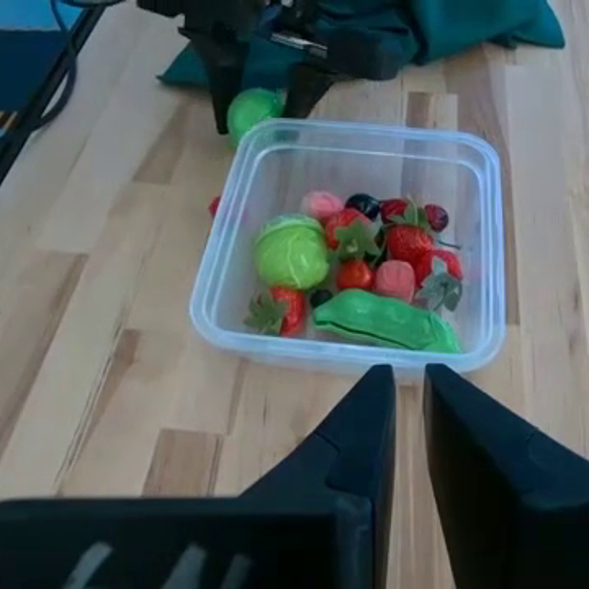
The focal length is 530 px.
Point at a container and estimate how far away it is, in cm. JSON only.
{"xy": [346, 157], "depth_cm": 39.8}
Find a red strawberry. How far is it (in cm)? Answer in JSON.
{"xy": [357, 272], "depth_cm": 34.2}
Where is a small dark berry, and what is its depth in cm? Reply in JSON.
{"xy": [364, 203], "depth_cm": 37.1}
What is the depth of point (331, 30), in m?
0.36
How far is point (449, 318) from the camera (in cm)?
35.3
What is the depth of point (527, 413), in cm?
32.5
